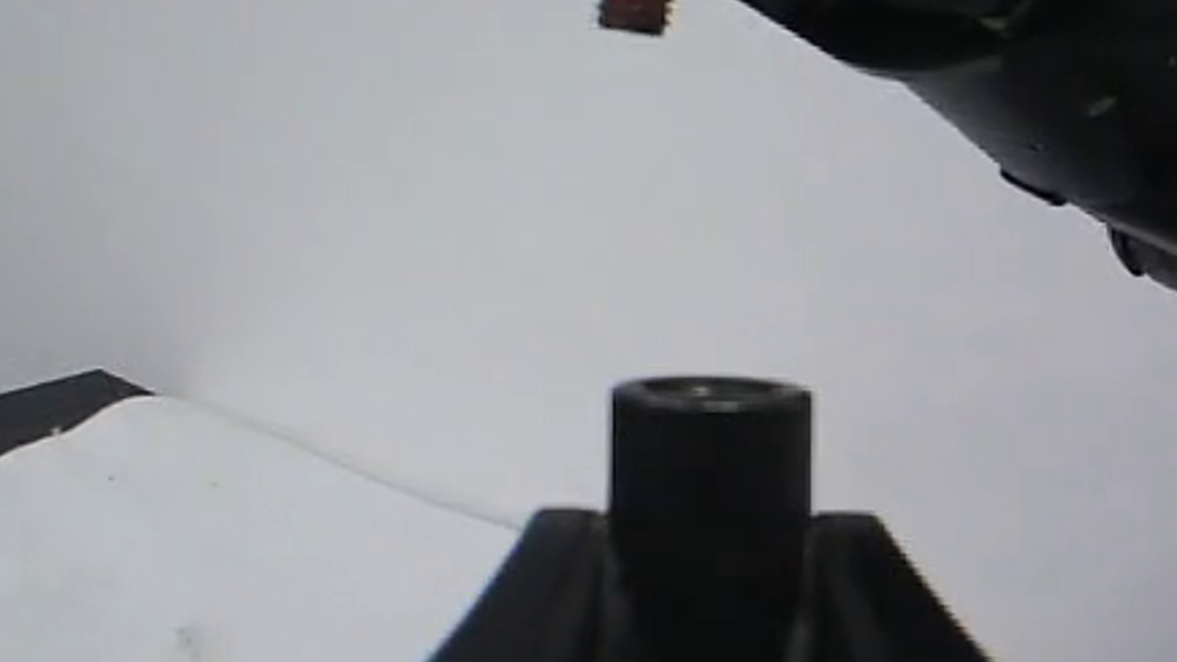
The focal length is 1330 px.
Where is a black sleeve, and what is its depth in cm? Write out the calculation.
Position in the image: (706, 579)
Opposite edges: (625, 595), (801, 600)
Span in pixels = sqrt((801 - 625)^2 + (600 - 595)^2) = 176 px
Real span ≈ 1.4 cm
Distance from the camera = focal length * real span / span in pixels = 1330 * 1.4 / 176 = 10.6 cm
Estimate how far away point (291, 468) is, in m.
0.809
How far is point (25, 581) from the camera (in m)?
0.622
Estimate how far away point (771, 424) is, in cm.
10.8
